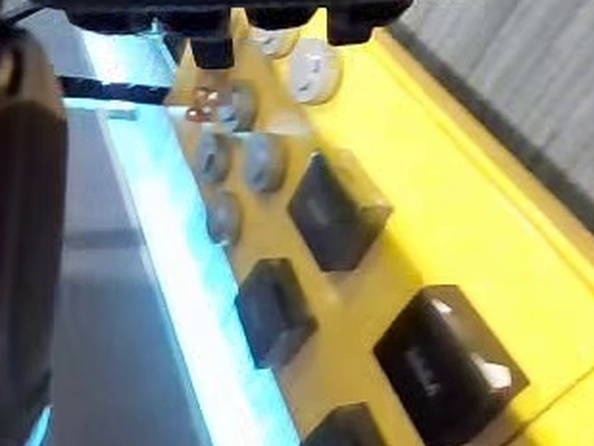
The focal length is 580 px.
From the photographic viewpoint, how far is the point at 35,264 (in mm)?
66

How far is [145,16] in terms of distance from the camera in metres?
0.097

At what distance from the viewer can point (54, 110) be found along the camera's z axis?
0.067 meters

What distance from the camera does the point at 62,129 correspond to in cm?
7.0
